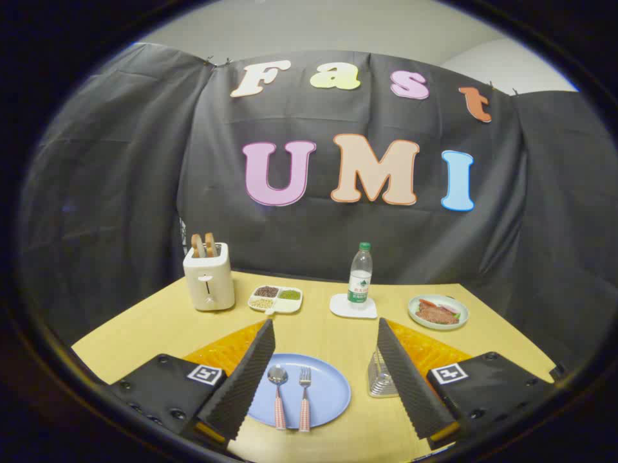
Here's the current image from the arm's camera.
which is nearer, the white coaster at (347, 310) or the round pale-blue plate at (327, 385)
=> the round pale-blue plate
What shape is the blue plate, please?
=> The blue plate is round.
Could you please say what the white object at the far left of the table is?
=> It is a white toaster with slices of bread sticking out of the top.
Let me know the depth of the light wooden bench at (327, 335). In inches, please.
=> about 18.5 inches
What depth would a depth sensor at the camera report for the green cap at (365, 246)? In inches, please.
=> about 22.6 inches
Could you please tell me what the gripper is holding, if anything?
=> The gripper does not appear to be holding anything; its fingers are open.
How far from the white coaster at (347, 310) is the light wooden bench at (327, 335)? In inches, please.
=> about 5.2 inches
